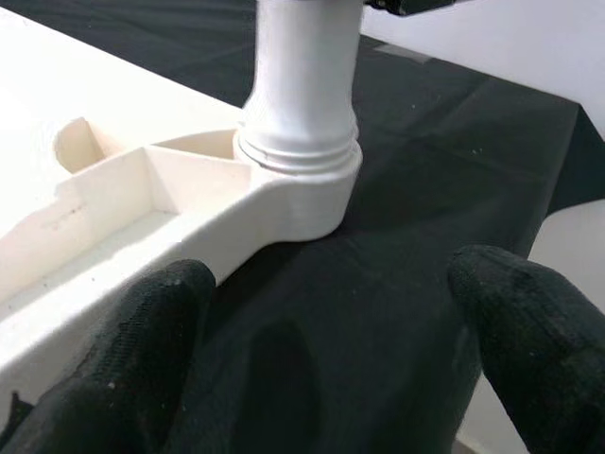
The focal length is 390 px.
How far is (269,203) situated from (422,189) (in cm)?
11.8

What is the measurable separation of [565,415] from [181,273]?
3.02 inches

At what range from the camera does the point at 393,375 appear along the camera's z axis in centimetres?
14.0

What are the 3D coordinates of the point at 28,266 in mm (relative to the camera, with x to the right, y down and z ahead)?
(-102, 15, 141)

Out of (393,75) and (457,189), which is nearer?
(457,189)

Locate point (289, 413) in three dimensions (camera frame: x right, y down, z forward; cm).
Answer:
(-0.5, 6.2, 12.6)

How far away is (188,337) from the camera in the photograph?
8.2 cm

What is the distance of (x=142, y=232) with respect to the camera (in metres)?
0.165

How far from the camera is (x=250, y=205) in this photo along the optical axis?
0.477 feet

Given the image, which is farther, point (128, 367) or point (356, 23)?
point (356, 23)

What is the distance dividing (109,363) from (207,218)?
2.98 inches

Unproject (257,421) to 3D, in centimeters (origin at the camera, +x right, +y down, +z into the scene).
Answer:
(-1.6, 6.3, 12.3)

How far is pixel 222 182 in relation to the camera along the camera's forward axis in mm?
160

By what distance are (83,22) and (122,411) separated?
0.455 m

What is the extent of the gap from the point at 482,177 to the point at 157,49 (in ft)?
1.006

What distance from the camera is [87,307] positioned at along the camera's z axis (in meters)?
0.104

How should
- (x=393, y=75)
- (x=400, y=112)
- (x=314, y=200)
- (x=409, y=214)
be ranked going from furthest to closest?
1. (x=393, y=75)
2. (x=400, y=112)
3. (x=409, y=214)
4. (x=314, y=200)

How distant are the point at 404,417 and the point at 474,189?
0.528ft

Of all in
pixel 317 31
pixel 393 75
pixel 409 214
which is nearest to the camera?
pixel 317 31

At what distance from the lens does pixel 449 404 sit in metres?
0.136

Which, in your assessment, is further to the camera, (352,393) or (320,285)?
(320,285)

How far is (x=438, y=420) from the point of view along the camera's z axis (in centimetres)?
13.1

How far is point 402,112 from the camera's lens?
328 mm
